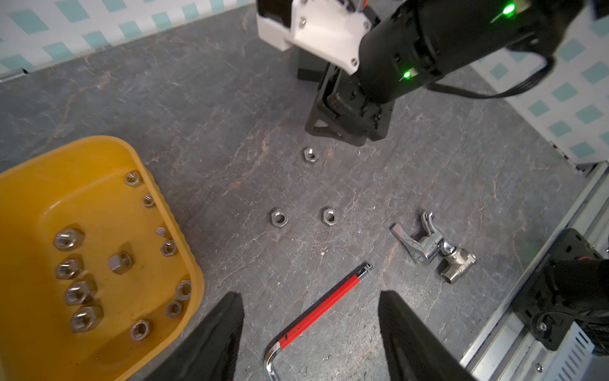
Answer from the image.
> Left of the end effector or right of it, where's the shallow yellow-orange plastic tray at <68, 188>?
Left
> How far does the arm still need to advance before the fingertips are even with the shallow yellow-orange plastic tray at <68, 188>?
Approximately 7.4 in
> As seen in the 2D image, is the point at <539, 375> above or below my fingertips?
Below
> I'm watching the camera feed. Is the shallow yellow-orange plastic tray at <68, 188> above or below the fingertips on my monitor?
Above
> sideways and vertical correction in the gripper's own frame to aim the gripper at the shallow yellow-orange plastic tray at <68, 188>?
Left: 12.5 in, down: 1.7 in
